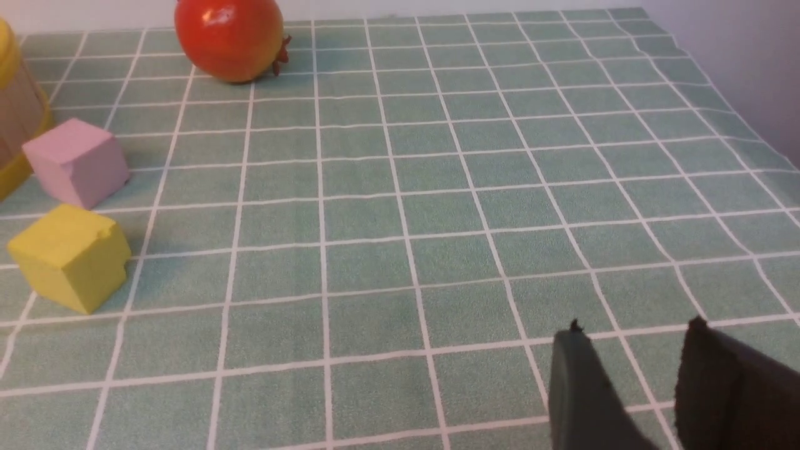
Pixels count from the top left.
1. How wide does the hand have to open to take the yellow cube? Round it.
5 cm
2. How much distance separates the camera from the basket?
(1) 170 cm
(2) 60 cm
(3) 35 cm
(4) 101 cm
(3)
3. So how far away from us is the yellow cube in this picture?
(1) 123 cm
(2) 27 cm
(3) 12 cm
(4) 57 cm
(2)
